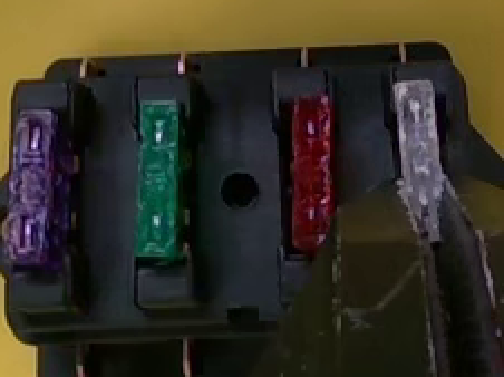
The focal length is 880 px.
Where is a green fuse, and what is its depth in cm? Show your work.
Pixel: (161, 134)
Opposite edges: (160, 101), (160, 259)
Size in pixels = 259 - 101 = 158 px
Actual size ≈ 2.2 cm
Depth = focal length * actual size / size in pixels = 880 * 2.2 / 158 = 12.3 cm
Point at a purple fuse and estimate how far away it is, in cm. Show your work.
Pixel: (39, 213)
Opposite edges: (32, 269), (43, 111)
Size in pixels = sqrt((43 - 32)^2 + (269 - 111)^2) = 158 px
Actual size ≈ 2.1 cm
Depth = focal length * actual size / size in pixels = 880 * 2.1 / 158 = 11.7 cm
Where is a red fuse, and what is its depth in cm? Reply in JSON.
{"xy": [311, 168], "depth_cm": 11.9}
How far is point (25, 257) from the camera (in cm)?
11.3
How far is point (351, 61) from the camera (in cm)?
13.2
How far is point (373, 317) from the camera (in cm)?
6.8
